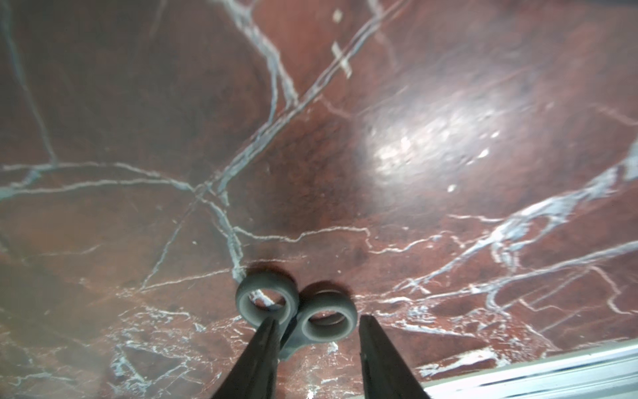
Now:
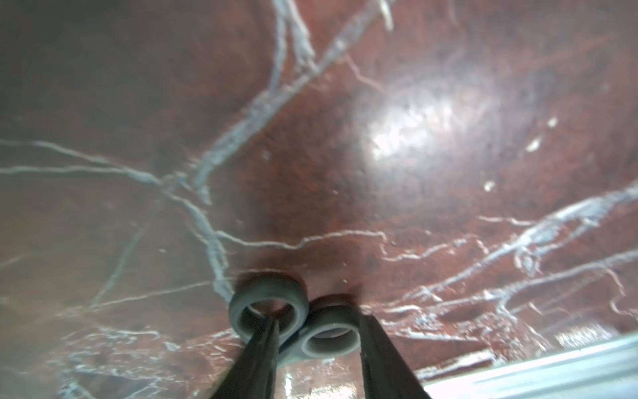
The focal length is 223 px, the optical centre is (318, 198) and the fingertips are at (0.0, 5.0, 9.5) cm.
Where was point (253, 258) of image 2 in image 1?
[262, 249]
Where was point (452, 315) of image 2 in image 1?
[442, 308]
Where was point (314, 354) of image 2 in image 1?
[316, 338]
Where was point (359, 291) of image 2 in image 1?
[352, 281]
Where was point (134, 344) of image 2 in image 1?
[170, 324]
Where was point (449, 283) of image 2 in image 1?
[433, 276]
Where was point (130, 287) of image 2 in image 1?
[170, 272]
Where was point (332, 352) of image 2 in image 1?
[333, 335]
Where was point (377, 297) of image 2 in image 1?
[369, 287]
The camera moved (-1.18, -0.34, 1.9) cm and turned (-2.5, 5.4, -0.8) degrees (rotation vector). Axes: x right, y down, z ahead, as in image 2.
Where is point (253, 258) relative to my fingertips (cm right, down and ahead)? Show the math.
Same point in image 1: (262, 249)
Lens distortion: small
Without the rotation = (262, 249) rotated by (2.5, -5.4, 0.8) degrees = (239, 239)
Parallax in y = 239 - 258 = -19 px
Pixels from centre = 239 - 198 = 41 px
Depth = (focal length × move down - pixels from centre × move ahead) / parallax = (223 × (-0.34) - 41 × 1.9) / (-19) = (-75.82 - 77.9) / (-19) = -153.72 / (-19) = 8.1 cm
Right of the camera ≈ -2.4 cm
Down from the camera ≈ 2.0 cm
From the fingertips = (right, down, depth) - fingertips = (-2.4, 2.0, 8.1) - (0.0, 5.0, 9.5) = (-2.4, -3.0, -1.4) cm
Would closing now pinch that exact spot? no
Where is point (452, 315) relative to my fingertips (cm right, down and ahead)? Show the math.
Same point in image 1: (442, 308)
Lens distortion: small
Without the rotation = (442, 308) rotated by (2.5, -5.4, 0.8) degrees = (412, 293)
Parallax in x = 412 - 452 = -40 px
Pixels from centre = 412 - 318 = 94 px
Depth = (focal length × move right - pixels from centre × move ahead) / parallax = (223 × (-1.18) - 94 × 1.9) / (-40) = (-263.14 - 178.6) / (-40) = -441.74 / (-40) = 11.0 cm
Right of the camera ≈ 6.6 cm
Down from the camera ≈ 5.5 cm
From the fingertips = (right, down, depth) - fingertips = (6.6, 5.5, 11.0) - (0.0, 5.0, 9.5) = (6.6, 0.5, 1.5) cm
Would closing now pinch that exact spot? no
